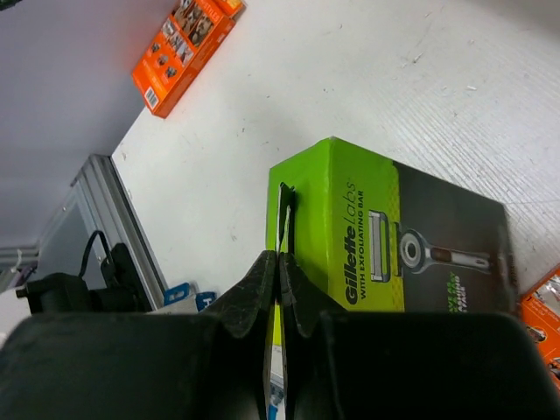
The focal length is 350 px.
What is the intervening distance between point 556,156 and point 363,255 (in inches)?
8.49

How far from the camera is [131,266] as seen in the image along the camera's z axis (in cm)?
52.4

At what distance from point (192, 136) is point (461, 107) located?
337 millimetres

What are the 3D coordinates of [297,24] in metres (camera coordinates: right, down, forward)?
(0.022, -0.217, 0.401)

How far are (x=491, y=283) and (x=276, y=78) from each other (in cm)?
31.4

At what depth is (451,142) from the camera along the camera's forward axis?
0.300m

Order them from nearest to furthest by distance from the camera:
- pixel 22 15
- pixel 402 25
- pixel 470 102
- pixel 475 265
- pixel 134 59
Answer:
pixel 475 265 → pixel 470 102 → pixel 402 25 → pixel 22 15 → pixel 134 59

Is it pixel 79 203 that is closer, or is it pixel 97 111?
pixel 97 111

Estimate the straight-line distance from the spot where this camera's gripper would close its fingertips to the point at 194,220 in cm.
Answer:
34.0

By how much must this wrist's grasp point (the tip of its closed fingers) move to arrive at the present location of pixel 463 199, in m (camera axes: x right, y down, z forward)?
(0.119, -0.024, 0.065)

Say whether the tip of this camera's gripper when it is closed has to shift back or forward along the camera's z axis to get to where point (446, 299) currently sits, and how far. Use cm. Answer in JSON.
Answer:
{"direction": "forward", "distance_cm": 3.1}

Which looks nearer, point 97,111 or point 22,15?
point 22,15

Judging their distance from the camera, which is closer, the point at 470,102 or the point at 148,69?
the point at 470,102

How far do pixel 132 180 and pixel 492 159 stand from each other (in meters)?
0.496

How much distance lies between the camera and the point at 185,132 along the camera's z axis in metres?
0.494

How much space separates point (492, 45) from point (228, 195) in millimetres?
312

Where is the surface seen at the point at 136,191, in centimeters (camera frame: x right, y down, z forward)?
(-22.8, -2.8, 55.1)

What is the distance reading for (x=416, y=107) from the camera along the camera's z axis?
0.318m

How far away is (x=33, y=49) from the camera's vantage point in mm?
448

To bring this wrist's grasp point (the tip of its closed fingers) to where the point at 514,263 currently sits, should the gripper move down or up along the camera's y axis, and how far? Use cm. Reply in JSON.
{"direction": "down", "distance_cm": 2.4}

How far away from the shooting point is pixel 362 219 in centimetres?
15.1

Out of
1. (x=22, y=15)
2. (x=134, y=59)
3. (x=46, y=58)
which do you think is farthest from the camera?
(x=134, y=59)

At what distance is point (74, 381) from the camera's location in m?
0.030

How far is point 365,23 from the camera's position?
353mm

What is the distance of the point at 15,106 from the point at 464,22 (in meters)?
0.577

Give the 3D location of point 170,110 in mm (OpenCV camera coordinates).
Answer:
(-161, -147, 513)

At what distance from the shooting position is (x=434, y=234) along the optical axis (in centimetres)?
18.4
